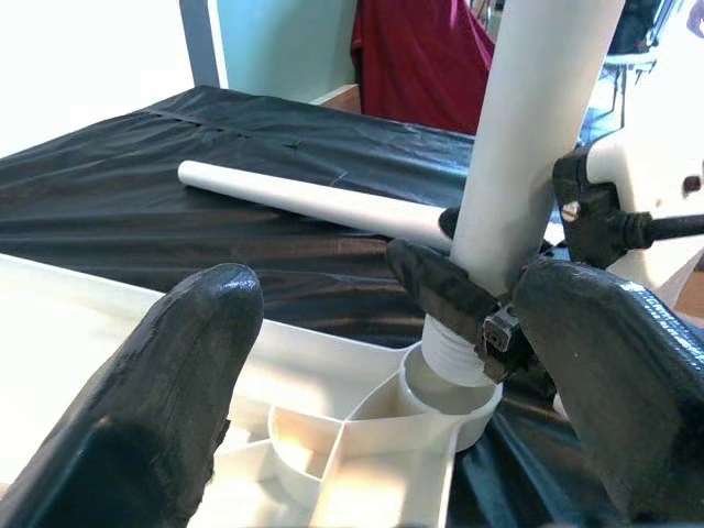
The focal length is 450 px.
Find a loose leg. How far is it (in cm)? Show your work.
Position in the image: (309, 198)
Endpoints: (312, 217), (320, 185)
Size in the image = √((320 - 312)² + (217 - 185)²) = 33 px
Real size ≈ 3.4 cm
Distance = focal length · real size / size in the image = 450 · 3.4 / 33 = 46.4 cm
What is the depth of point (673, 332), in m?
0.063
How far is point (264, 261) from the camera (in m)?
0.387
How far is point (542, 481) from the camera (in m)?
0.234
